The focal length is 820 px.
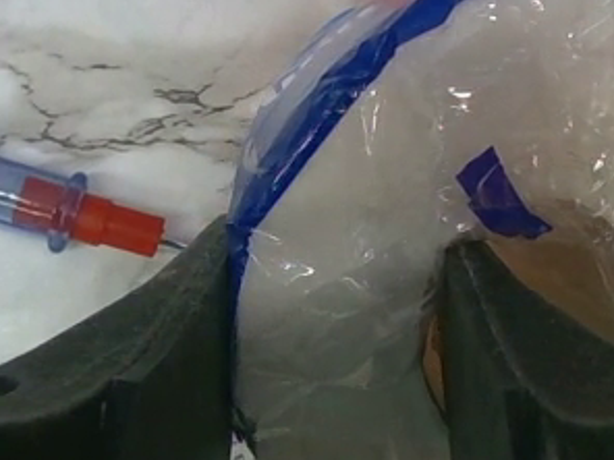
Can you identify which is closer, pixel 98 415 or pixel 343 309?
pixel 98 415

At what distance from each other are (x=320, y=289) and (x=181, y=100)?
154 mm

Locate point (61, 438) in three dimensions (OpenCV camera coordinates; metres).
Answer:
(-0.018, 0.015, 0.065)

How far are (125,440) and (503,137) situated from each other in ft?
0.229

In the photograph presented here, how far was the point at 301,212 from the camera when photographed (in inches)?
4.79

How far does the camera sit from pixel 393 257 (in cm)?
12.4

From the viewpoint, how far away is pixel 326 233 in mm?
123

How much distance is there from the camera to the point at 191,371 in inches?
4.10

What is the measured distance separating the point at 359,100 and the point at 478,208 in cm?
2.5

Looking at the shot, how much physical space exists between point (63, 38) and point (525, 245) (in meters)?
0.181

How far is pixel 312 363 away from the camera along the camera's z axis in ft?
0.423

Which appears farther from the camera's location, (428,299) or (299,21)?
(299,21)

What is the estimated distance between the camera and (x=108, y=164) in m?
0.259

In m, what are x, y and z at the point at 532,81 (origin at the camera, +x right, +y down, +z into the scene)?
(0.034, -0.022, 0.118)

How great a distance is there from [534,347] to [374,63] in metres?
0.049

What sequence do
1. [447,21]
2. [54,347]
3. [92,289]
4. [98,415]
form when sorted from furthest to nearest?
1. [92,289]
2. [447,21]
3. [54,347]
4. [98,415]

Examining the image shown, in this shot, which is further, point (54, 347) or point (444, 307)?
point (444, 307)

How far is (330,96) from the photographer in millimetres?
118

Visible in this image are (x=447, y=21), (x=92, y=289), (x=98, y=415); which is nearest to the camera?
(x=98, y=415)

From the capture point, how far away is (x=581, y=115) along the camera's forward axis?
12.0cm

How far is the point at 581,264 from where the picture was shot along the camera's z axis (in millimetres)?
134

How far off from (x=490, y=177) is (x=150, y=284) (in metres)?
0.051

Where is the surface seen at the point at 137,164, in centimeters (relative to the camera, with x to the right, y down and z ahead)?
(-5.3, -2.1, 26.1)
